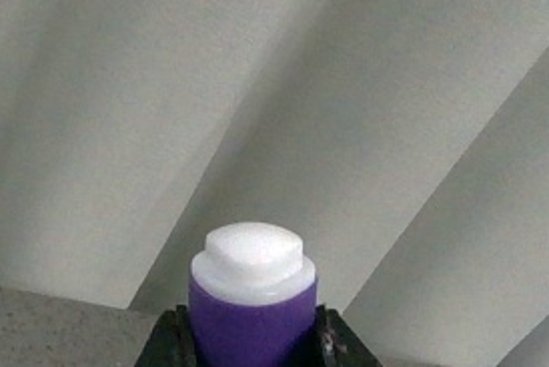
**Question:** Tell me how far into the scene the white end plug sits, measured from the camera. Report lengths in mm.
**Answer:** 89 millimetres.

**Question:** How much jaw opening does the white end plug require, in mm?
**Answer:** 14 millimetres.

